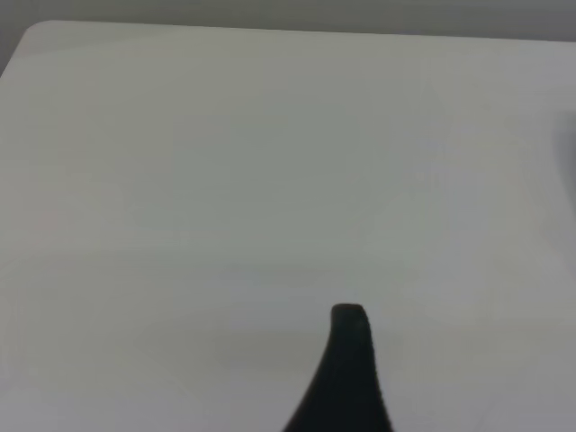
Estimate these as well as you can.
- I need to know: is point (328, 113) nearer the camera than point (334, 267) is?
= no
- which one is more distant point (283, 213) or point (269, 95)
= point (269, 95)
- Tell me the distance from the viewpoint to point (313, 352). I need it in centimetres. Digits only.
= 44.9
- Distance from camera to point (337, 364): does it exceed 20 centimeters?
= no
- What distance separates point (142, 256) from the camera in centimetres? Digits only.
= 49.8
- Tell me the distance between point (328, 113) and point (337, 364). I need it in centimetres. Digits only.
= 53.6
